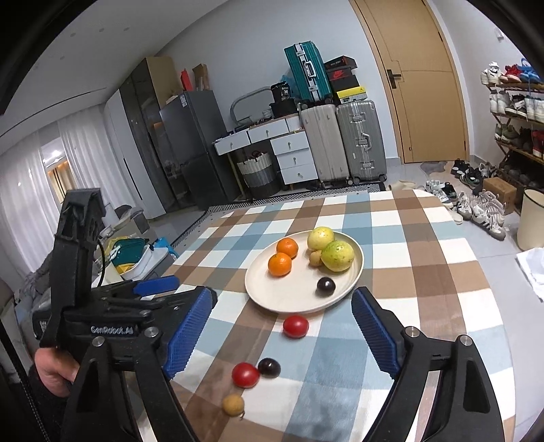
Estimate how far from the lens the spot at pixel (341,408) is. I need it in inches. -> 6.0 inches.
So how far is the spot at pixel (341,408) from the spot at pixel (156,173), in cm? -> 387.9 centimeters.
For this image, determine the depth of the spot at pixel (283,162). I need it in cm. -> 214.5 centimeters.
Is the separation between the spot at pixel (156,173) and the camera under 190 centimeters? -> No.
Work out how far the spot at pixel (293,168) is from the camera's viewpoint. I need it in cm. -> 214.3 centimeters.
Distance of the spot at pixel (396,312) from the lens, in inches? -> 9.1 inches.
